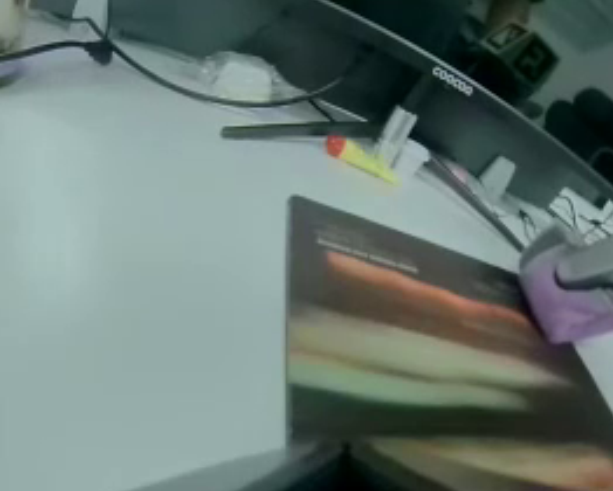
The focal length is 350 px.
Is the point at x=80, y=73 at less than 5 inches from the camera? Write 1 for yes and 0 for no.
0
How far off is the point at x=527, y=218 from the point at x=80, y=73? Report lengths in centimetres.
About 55.6 centimetres.
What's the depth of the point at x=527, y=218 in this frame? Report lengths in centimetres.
About 45.6 centimetres from the camera.
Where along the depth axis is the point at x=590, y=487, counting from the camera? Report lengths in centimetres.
12.7 centimetres.
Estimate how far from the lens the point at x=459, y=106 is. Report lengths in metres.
Maybe 0.389 metres.
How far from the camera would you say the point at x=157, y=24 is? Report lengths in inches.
The point at x=157, y=24 sits about 13.8 inches away.
